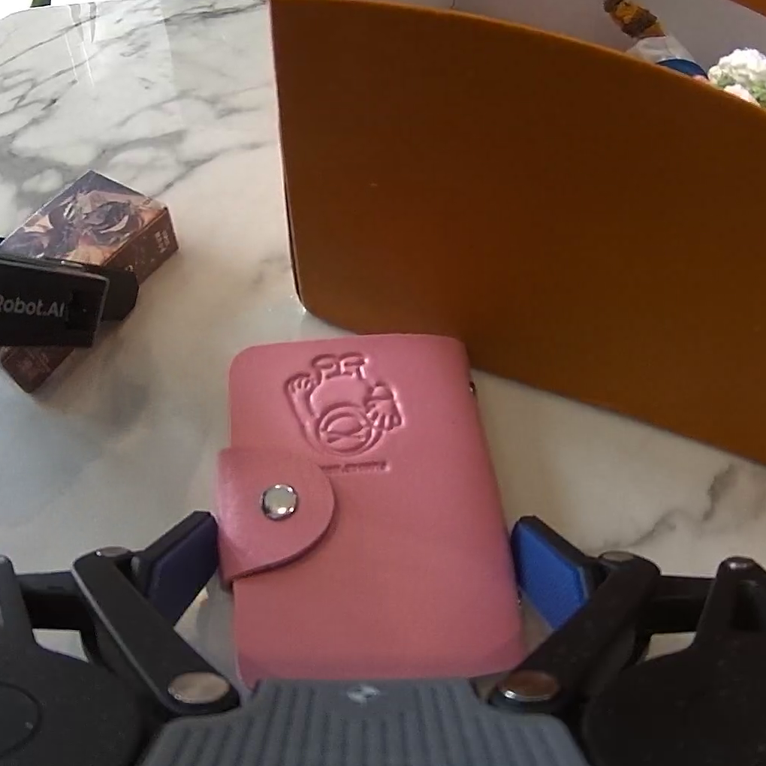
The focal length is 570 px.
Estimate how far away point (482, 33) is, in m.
0.094
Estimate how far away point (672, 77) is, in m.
0.085
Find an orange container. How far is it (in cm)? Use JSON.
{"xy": [564, 247], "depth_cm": 13.2}
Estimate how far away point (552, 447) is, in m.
0.174
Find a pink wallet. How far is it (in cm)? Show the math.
Pixel: (369, 510)
Edges: (219, 525), (500, 498)
Span in pixels = √((500 − 219)² + (525 − 498)²) = 282 px
True span ≈ 6.5 cm
Depth = focal length × true span ÷ span in pixels = 570 × 6.5 ÷ 282 = 13.1 cm
